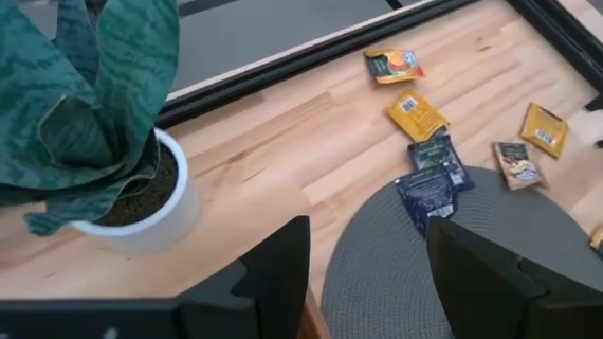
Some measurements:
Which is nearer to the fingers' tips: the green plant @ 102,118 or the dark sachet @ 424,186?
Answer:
The green plant.
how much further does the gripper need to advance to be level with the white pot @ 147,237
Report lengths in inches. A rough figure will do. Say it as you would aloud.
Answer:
Six inches.
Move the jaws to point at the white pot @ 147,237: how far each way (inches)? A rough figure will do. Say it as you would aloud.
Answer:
Left: seven inches / down: three inches.
